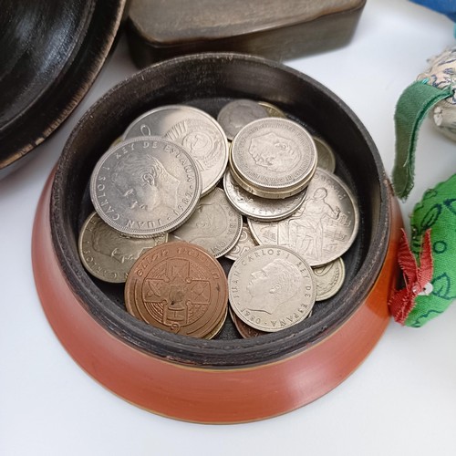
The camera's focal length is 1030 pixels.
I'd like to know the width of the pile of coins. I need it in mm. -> 73
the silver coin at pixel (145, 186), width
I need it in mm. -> 31
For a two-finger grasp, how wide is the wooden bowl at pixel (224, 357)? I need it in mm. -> 96
